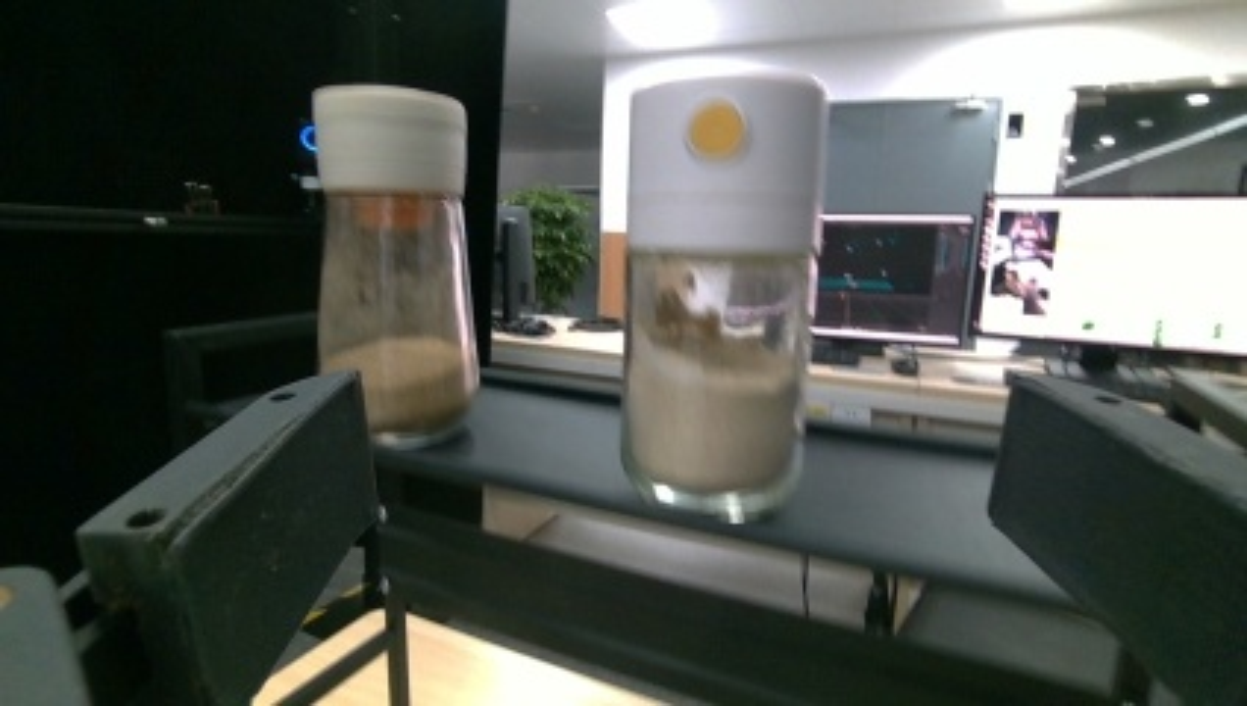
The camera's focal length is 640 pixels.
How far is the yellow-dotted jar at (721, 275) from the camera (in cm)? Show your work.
Real size ~ 13.1 cm
Endpoints: (713, 515), (729, 77)
Apparent size = sqrt((729 - 713)**2 + (515 - 77)**2) = 438 px
Distance = focal length * real size / apparent size = 640 * 13.1 / 438 = 19.1 cm
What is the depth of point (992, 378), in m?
1.494
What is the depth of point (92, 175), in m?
1.080
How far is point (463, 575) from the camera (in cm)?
35.9
